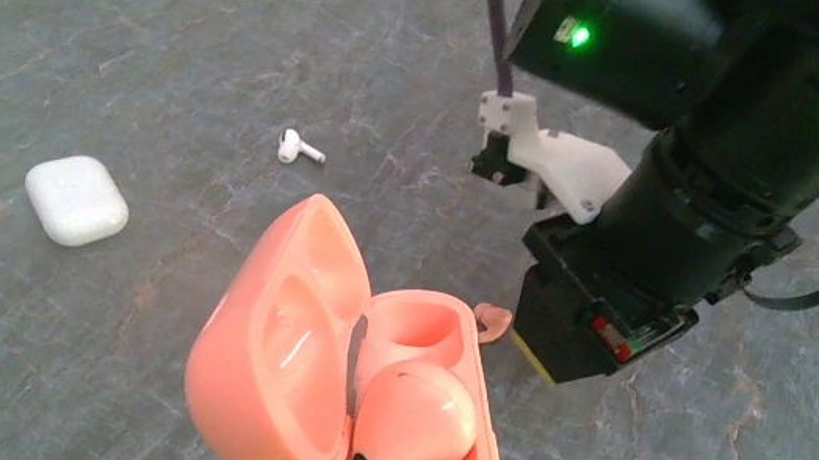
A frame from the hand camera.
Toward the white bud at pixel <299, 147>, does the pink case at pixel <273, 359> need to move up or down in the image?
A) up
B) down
A) up
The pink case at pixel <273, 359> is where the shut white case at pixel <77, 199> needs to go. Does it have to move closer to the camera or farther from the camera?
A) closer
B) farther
A) closer
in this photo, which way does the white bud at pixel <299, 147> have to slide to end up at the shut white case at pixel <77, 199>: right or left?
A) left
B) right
A) left
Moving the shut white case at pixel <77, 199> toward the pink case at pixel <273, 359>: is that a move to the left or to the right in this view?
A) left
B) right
B) right
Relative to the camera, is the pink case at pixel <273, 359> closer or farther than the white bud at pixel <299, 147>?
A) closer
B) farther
A) closer
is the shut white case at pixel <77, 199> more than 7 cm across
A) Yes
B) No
B) No
